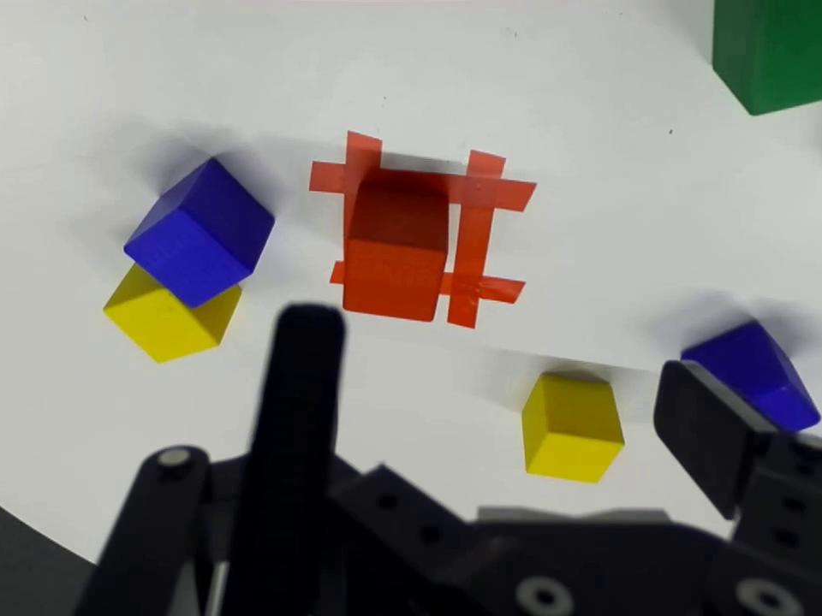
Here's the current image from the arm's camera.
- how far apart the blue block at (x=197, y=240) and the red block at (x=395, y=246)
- 10.0 cm
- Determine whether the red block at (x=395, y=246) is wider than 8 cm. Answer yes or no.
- no
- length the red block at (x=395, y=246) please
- 7.7 cm
